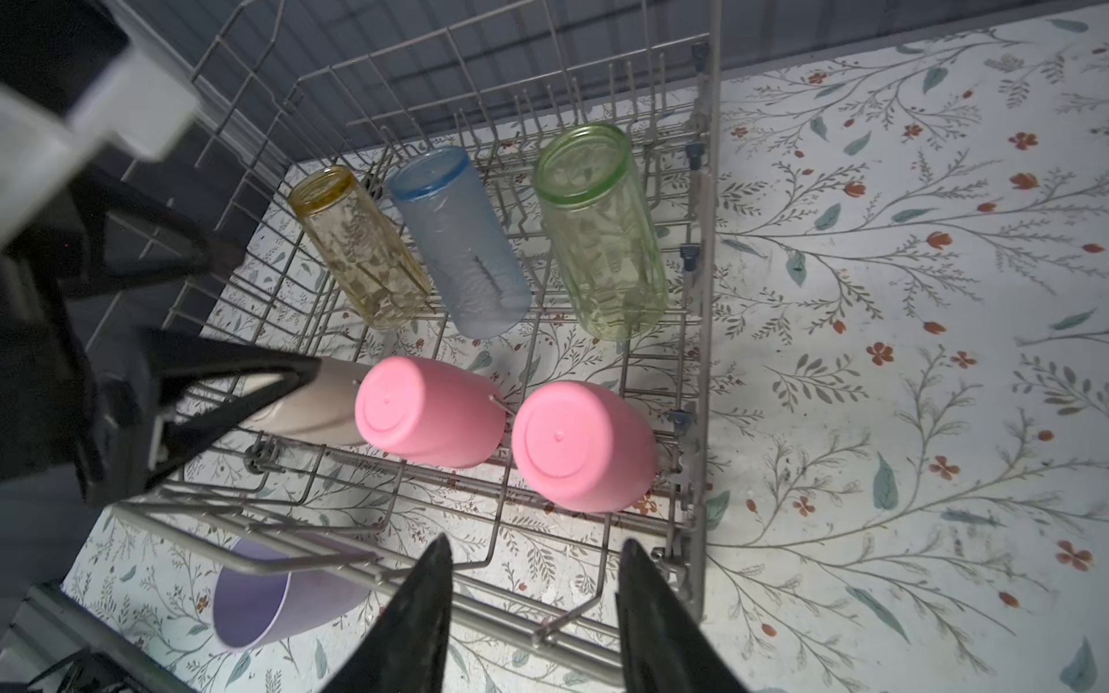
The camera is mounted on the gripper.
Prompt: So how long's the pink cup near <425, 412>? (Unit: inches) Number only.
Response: 4.4

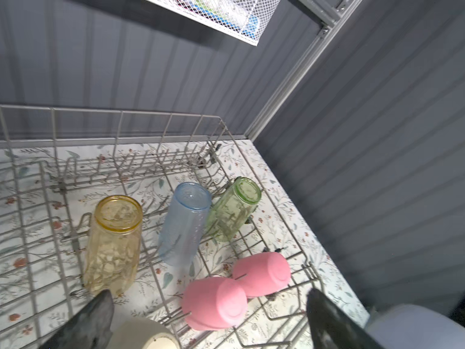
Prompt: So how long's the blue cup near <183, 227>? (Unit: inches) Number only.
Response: 6.1

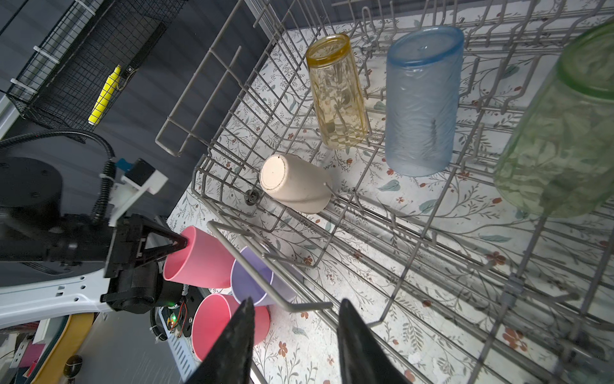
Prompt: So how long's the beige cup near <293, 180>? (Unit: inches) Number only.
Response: 4.6

